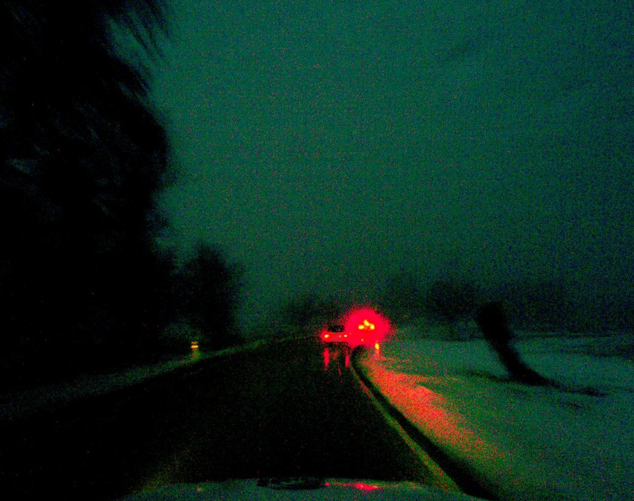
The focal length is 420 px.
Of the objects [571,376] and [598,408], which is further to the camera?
[571,376]

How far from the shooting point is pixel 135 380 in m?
10.4

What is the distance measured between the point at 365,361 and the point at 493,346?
20.9 ft

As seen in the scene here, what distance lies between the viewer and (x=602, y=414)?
22.2 ft

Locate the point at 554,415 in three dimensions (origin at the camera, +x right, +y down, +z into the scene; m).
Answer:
(3.66, 2.54, 6.43)

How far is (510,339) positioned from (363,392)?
4.08m

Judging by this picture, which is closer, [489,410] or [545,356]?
[489,410]

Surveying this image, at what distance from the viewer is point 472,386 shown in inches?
350

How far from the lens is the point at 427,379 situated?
9.47 meters

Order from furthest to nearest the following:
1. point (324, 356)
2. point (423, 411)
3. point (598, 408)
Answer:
point (324, 356), point (598, 408), point (423, 411)

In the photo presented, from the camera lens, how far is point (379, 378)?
35.3ft

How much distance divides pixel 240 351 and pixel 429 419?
50.8 feet

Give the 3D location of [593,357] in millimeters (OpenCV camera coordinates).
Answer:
(10000, 3910, 15511)

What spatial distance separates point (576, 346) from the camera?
22300mm

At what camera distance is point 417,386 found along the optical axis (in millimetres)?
8085

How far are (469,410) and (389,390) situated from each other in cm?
280

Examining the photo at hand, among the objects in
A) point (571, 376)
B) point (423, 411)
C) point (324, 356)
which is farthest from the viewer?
point (324, 356)

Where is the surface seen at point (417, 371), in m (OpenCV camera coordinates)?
(2.66, 3.23, 11.00)

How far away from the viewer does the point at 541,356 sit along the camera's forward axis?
16482 mm

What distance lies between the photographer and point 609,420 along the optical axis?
626 cm

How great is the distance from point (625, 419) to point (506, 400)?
1672mm

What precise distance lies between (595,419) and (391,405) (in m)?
3.08
